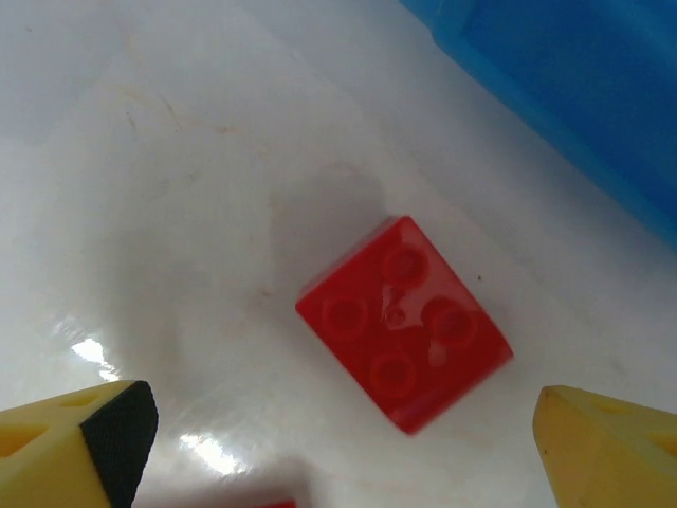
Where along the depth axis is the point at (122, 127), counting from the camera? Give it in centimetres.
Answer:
10.2 centimetres
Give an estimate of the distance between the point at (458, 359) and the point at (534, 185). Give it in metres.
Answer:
0.050 metres
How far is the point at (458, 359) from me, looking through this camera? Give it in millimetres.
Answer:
92 millimetres
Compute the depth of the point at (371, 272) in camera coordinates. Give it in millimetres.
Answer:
88 millimetres
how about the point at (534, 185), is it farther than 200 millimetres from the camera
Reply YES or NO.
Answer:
NO
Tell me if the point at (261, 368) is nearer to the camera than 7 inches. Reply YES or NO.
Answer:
YES
